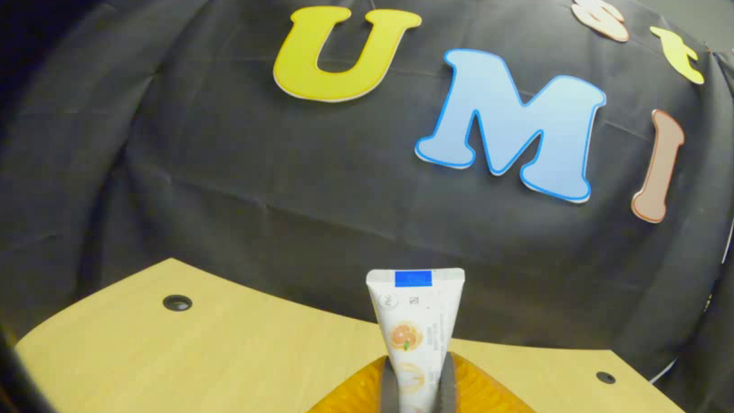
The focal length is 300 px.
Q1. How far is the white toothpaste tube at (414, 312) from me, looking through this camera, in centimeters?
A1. Around 10.3 cm.

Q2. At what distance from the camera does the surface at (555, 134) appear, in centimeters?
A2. 47.5 cm from the camera.

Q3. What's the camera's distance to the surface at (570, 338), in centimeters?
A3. The surface at (570, 338) sits about 55.5 cm away.

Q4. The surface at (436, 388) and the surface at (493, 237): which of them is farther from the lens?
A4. The surface at (493, 237).

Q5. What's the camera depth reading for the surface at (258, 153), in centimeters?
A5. 55.9 cm from the camera.

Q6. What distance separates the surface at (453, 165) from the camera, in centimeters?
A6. Looks like 52.1 cm.

